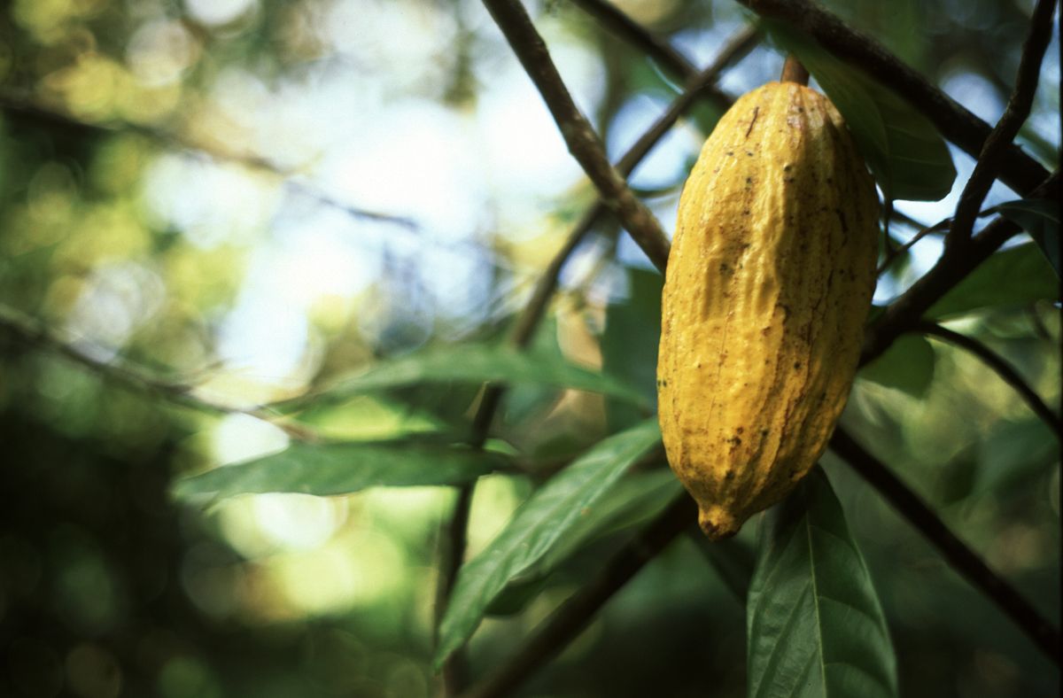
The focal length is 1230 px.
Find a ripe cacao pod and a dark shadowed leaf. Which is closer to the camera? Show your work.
Ripe cacao pod: at (765, 302), depth ≈ 43.8 cm
Dark shadowed leaf: at (473, 373), depth ≈ 67.0 cm
Compare the depths: 43.8 < 67.0
Answer: ripe cacao pod
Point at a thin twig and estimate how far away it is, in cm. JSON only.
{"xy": [910, 244], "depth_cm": 50.4}
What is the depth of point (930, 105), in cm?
48.1
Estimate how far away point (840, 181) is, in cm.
45.8
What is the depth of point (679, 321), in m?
0.45
